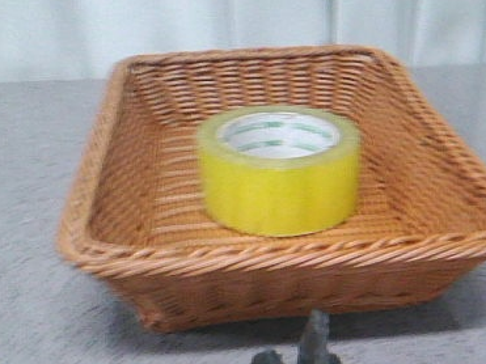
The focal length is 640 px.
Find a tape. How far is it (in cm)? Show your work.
Position in the image: (279, 164)
Opposite edges: (201, 170), (358, 170)
Apparent span = 358 − 201 = 157 px
Real span ≈ 10.3 cm
Depth = focal length × real span / apparent span = 640 × 10.3 / 157 = 42.0 cm
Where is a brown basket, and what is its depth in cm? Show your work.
Position in the image: (434, 215)
Opposite edges: (66, 202), (477, 159)
Apparent span = √((477 − 66)² + (202 − 159)²) = 413 px
Real span ≈ 24.1 cm
Depth = focal length × real span / apparent span = 640 × 24.1 / 413 = 37.3 cm
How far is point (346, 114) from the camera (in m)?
0.60
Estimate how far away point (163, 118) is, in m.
0.57
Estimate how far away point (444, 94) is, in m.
0.69
